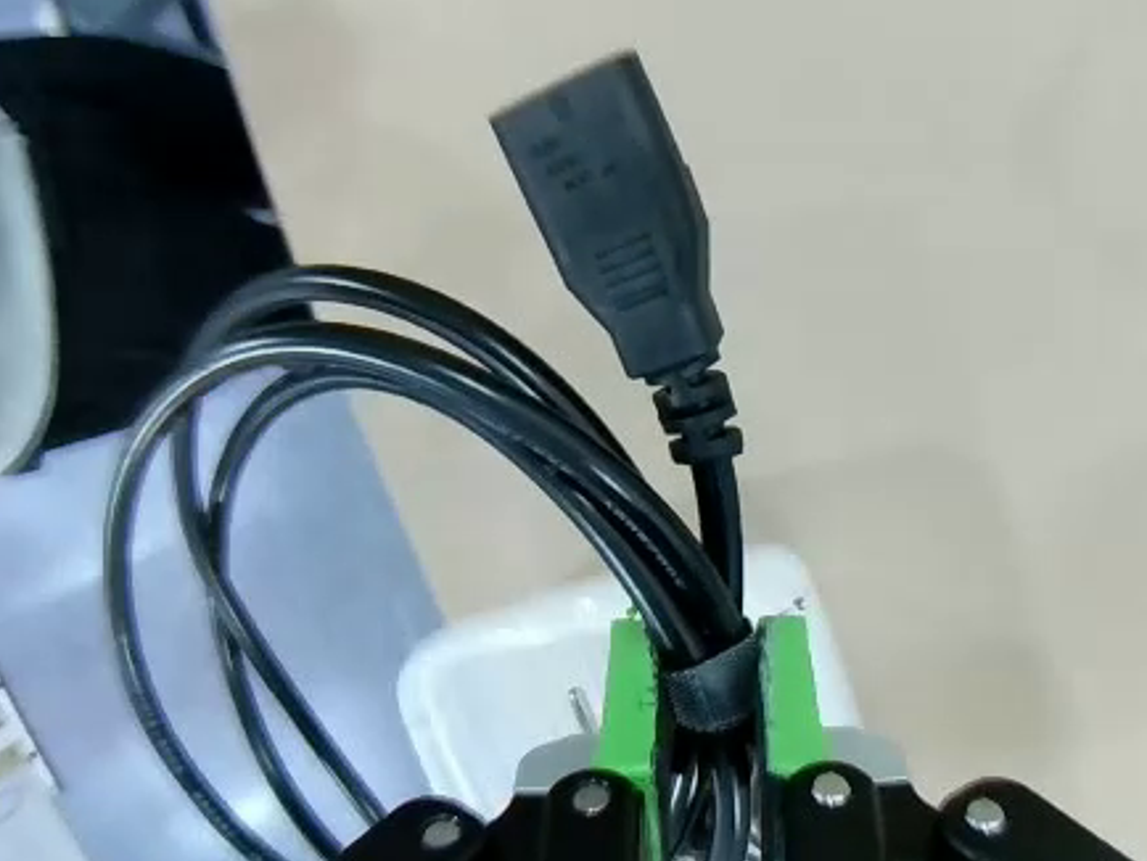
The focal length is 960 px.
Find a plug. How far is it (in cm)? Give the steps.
Pixel: (601, 172)
Opposite edges: (556, 260), (695, 195)
Apparent span = sqrt((695 - 556)^2 + (260 - 195)^2) = 153 px
True span: about 2.2 cm
Distance from the camera = focal length * true span / apparent span = 960 * 2.2 / 153 = 13.8 cm
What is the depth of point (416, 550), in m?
0.565
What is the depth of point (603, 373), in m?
0.497
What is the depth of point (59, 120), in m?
0.578
